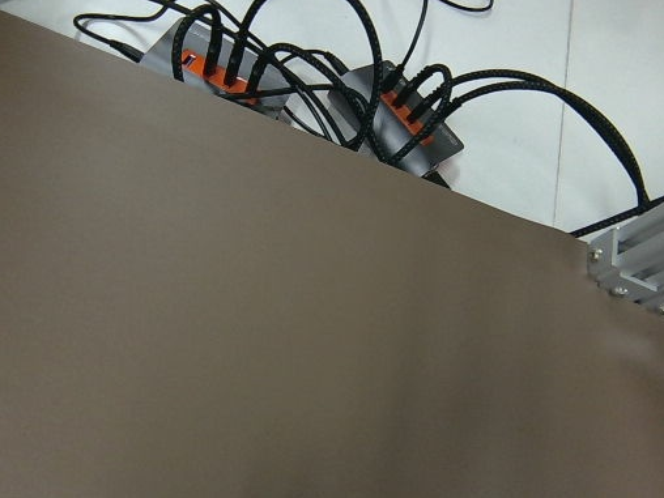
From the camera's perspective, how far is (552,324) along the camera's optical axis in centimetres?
35.8

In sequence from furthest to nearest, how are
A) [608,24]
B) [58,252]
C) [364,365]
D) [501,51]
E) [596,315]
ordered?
[608,24], [501,51], [596,315], [364,365], [58,252]

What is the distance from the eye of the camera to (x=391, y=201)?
35.9cm

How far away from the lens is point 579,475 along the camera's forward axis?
0.326 metres

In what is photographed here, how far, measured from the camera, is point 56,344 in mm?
273

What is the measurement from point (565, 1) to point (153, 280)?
0.523 metres

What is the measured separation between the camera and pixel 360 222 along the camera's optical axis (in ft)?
1.137

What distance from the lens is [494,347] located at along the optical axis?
34.1 cm

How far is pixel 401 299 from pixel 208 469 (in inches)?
5.24

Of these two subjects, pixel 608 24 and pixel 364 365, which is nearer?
pixel 364 365

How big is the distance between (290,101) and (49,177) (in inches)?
7.33

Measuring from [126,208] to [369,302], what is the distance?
13.5 cm

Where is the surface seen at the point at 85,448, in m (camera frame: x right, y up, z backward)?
(-0.105, -0.085, -0.259)

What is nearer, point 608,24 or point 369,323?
point 369,323

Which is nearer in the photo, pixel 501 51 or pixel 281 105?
pixel 281 105

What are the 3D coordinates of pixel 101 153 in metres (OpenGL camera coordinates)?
(-0.120, 0.050, -0.316)

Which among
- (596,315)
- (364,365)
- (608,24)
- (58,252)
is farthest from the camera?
(608,24)

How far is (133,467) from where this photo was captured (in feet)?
0.860

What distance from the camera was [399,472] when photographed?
0.296 m

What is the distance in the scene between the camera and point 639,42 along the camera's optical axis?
2.052 feet

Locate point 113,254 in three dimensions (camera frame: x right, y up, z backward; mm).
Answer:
(-107, -3, -297)

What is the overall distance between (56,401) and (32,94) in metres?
0.161

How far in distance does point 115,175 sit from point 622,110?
1.568 feet
